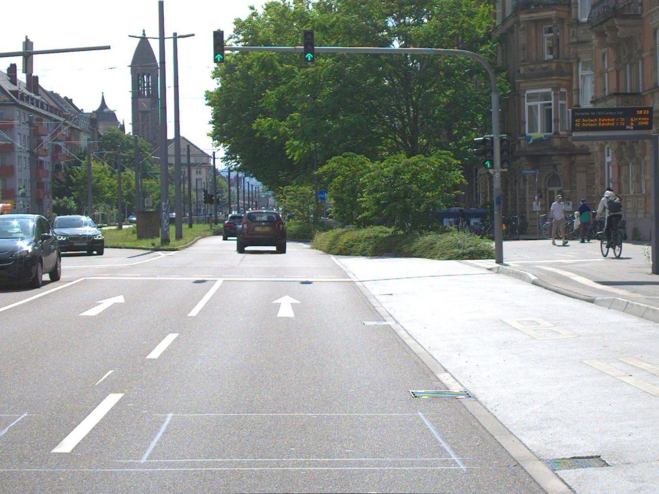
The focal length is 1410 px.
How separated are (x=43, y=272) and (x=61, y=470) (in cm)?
1972

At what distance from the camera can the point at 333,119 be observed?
7415 cm

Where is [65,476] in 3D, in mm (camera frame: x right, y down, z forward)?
(-1525, 1317, 8163)

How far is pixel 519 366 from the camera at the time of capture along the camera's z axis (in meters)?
13.9

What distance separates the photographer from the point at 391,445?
951 centimetres

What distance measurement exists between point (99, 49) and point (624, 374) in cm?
2448

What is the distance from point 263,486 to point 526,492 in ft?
4.80

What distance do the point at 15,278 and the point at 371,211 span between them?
2643cm

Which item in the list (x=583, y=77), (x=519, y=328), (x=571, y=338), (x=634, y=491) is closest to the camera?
(x=634, y=491)

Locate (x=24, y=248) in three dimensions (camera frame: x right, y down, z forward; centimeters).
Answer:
(-605, 4, 2802)

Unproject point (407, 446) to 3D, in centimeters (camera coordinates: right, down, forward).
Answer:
(52, 131, 937)

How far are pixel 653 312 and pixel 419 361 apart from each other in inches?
189

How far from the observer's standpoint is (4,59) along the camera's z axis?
35331 mm

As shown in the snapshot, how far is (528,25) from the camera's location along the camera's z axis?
78.9 metres

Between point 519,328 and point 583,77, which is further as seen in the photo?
point 583,77

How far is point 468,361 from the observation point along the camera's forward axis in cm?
1468

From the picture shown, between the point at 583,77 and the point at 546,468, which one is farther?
the point at 583,77

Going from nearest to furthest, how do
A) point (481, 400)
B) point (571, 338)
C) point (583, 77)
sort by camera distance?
point (481, 400)
point (571, 338)
point (583, 77)

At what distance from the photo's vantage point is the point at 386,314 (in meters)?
21.7

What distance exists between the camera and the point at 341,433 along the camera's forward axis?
9922mm

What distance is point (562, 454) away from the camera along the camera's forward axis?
890cm

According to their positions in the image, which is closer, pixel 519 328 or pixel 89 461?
pixel 89 461

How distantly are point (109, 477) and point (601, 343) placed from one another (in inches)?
336
